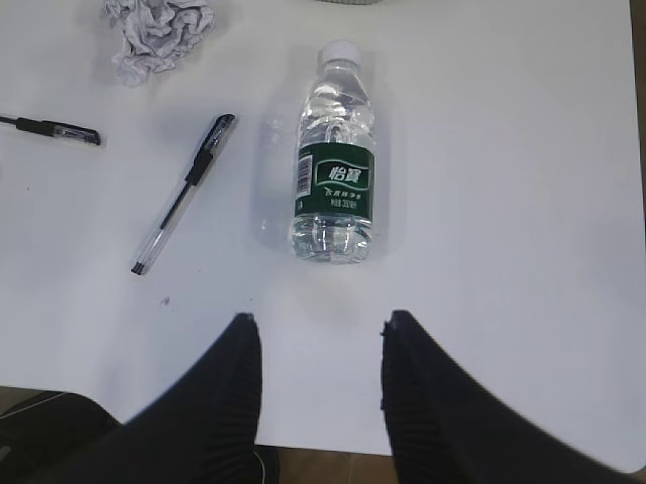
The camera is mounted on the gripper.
Along the camera's viewing axis, the spot at (124, 154) is 412 millimetres out.
Measured in 3D, the distance from the spot at (501, 364) to the spot at (124, 154) is 348 millimetres.
The photo places the spot at (151, 256) at a depth of 394 millimetres.
The range from the camera to the spot at (27, 59) is 427 millimetres.
The spot at (501, 364) is at a depth of 391 millimetres.
In this image, the depth of the spot at (135, 444) is roughly 68 millimetres.
The distance between the lens and the spot at (259, 89) is 433 millimetres.
